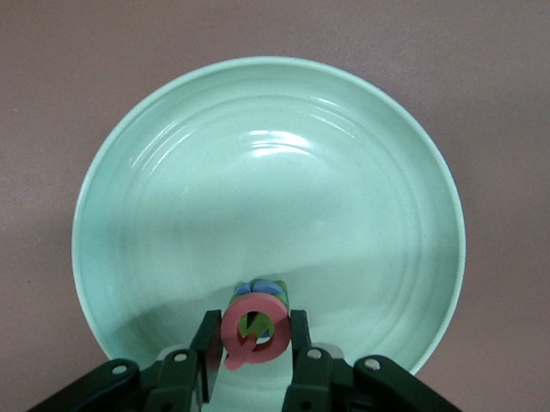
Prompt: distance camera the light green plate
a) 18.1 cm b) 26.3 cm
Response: a) 18.1 cm

